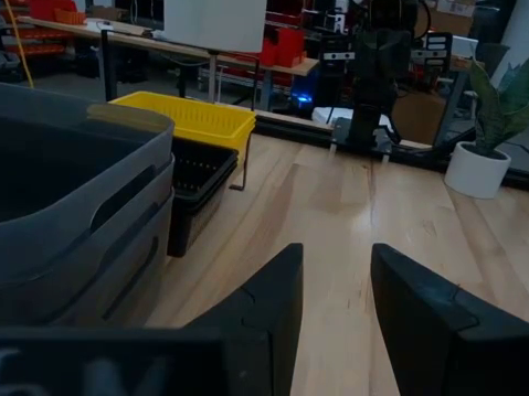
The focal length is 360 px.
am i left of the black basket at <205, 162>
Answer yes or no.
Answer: No.
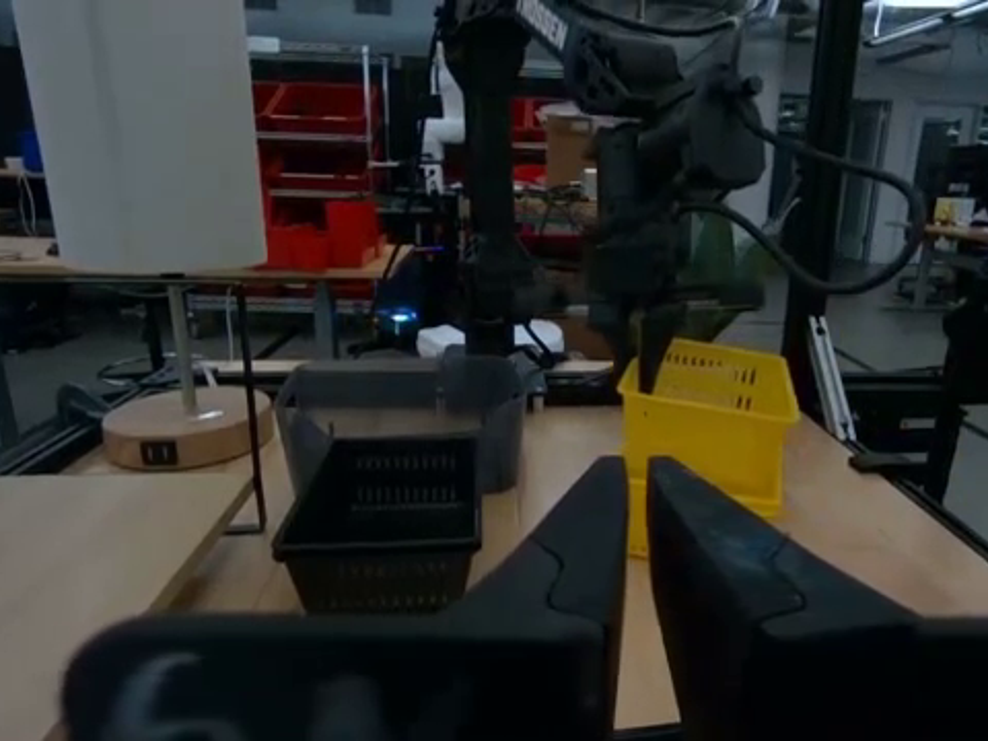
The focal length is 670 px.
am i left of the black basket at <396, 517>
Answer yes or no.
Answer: No.
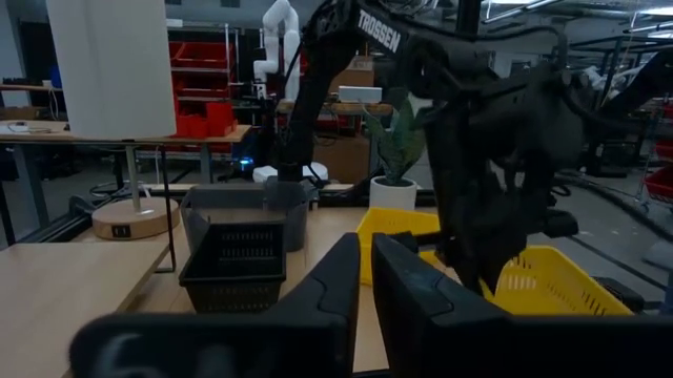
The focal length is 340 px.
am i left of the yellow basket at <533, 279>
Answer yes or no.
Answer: Yes.
